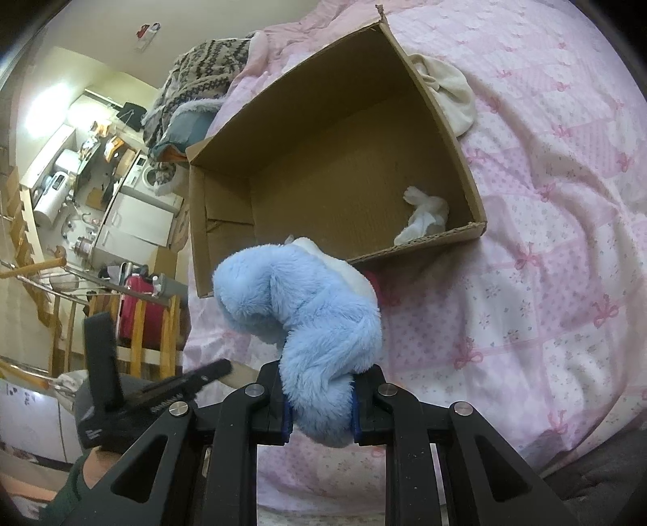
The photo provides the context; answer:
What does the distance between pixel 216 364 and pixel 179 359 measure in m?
1.460

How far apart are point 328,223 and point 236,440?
0.246 metres

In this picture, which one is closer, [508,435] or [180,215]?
[508,435]

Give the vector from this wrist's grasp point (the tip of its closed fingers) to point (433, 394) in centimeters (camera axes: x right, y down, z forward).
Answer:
(8.3, 4.9, 3.0)

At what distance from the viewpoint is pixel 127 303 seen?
1.510 metres

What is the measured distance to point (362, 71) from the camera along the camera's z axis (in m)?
0.171

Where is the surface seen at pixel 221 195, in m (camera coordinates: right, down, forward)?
(-0.138, -0.118, 0.311)

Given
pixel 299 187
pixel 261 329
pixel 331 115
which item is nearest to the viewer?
pixel 261 329

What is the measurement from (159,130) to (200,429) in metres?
1.109

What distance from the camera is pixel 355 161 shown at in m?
0.250

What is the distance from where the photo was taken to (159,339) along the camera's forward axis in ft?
4.916

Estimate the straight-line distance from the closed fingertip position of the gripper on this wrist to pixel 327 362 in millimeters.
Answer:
51

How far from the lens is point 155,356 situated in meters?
1.374

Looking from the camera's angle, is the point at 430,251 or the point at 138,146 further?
the point at 138,146

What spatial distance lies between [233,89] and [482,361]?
93.0 cm

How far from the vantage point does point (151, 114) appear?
0.745 meters

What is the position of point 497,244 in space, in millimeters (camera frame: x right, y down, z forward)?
(143, -29, 164)

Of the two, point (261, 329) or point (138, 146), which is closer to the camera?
point (261, 329)

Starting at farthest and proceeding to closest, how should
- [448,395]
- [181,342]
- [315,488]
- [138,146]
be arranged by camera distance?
[138,146] → [181,342] → [315,488] → [448,395]

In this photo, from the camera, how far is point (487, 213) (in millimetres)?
177

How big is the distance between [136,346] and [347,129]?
1.723 m

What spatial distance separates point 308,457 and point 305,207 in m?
0.273

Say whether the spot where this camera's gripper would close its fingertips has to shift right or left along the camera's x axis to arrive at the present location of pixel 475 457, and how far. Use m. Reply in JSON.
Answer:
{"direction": "right", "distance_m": 0.039}

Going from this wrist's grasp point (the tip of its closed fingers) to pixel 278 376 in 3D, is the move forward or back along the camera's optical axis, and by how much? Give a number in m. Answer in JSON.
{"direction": "back", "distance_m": 0.043}

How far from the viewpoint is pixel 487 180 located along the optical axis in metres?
0.187

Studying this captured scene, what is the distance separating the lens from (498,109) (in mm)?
181

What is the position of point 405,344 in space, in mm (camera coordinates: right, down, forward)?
(70, 53, 194)
